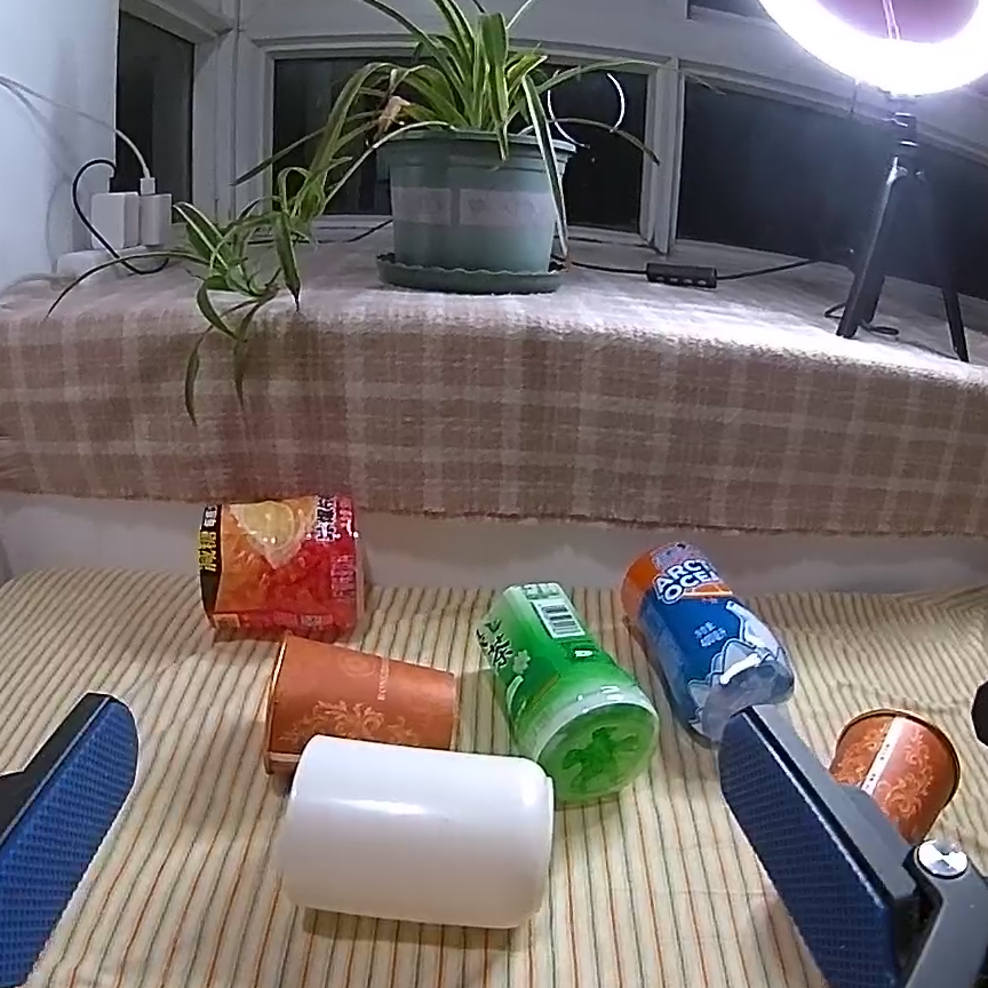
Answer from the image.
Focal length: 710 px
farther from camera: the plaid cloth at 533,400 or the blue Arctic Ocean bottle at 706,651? The more distant is the plaid cloth.
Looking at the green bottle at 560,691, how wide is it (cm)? About 6.2 cm across.
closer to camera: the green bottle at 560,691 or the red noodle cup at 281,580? The green bottle is the nearer one.
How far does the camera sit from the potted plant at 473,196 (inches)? It's about 18.4 in away.
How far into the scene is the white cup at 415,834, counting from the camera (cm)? Close to 23.3 cm.
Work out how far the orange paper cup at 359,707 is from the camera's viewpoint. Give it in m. Maybe 0.308 m.
